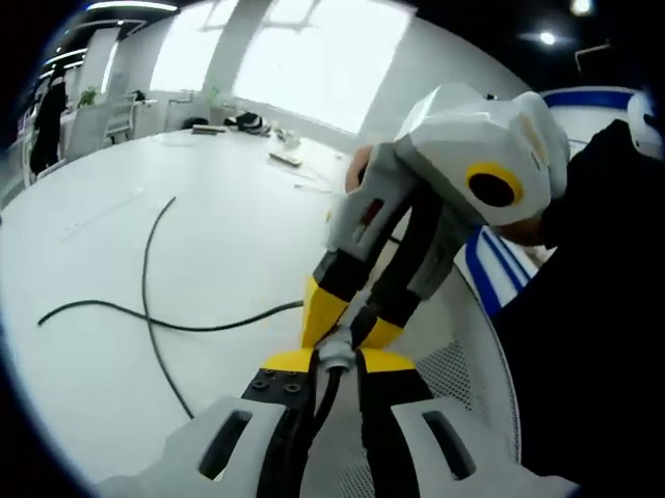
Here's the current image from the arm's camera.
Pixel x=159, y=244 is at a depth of 13 inches.
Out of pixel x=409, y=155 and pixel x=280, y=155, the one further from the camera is pixel x=280, y=155.
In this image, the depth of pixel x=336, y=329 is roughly 5 inches.
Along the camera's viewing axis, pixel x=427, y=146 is 3 inches out.
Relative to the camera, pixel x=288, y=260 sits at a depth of 18 inches.
